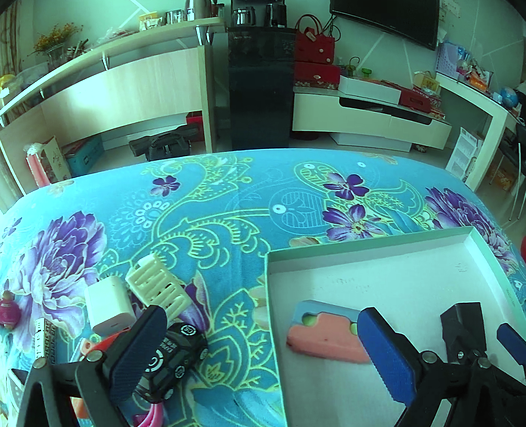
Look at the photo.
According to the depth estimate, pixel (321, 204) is 276 mm from the camera.
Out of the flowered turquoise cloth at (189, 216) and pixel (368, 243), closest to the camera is pixel (368, 243).
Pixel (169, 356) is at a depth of 119 mm.
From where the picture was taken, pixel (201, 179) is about 304 mm away.
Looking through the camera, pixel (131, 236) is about 232 mm away.
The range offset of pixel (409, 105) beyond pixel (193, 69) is 188 mm.
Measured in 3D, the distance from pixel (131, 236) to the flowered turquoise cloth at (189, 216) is 74 mm.
